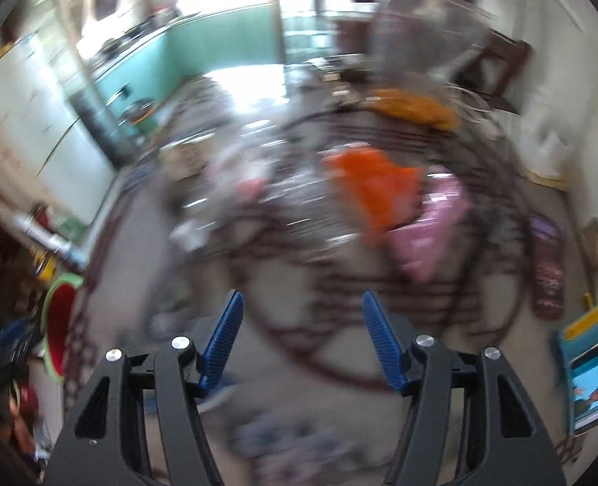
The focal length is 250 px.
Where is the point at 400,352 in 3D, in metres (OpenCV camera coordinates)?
(0.034, 0.038, 0.072)

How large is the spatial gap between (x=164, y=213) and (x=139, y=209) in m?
0.056

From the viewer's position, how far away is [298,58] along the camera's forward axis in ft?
2.884

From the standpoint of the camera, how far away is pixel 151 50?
4.765 ft

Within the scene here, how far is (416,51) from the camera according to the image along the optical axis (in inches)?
11.17

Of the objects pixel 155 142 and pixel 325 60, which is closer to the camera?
pixel 155 142

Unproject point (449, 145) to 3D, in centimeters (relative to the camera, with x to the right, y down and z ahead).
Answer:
(25.3, -16.2, 33.0)

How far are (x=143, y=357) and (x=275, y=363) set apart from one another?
16.4cm

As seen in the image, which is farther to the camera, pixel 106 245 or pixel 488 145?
pixel 488 145

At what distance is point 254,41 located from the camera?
5.834ft

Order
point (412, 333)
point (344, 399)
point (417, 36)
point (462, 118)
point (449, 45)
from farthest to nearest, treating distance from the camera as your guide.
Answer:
point (462, 118) > point (417, 36) > point (449, 45) > point (344, 399) > point (412, 333)

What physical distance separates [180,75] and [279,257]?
9.602ft

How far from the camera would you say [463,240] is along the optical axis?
253 mm

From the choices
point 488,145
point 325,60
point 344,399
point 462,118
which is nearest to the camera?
point 344,399

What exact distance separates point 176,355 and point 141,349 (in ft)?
0.746

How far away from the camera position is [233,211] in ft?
0.977

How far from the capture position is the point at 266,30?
165.5 centimetres

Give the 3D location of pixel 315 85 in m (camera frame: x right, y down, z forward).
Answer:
(0.034, -0.329, 0.434)

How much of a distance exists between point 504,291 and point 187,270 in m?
0.386

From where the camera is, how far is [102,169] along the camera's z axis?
133.0cm

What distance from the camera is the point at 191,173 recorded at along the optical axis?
0.328m

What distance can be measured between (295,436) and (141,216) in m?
0.346
